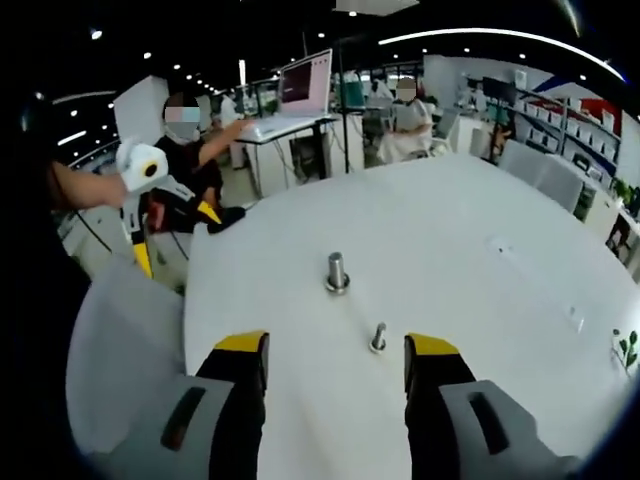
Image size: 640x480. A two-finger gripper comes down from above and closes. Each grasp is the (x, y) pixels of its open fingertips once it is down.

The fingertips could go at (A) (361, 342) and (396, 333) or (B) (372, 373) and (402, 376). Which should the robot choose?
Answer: A

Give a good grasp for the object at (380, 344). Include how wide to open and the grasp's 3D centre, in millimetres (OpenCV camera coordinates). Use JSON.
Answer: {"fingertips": [[372, 350], [387, 325]], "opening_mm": 37, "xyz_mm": [60, 106, 220]}

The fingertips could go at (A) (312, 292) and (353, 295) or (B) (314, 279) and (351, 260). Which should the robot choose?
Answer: B

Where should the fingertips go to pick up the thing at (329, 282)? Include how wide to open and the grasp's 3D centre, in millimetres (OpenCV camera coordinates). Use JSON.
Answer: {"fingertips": [[323, 279], [349, 266]], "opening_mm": 43, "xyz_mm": [14, 39, 292]}

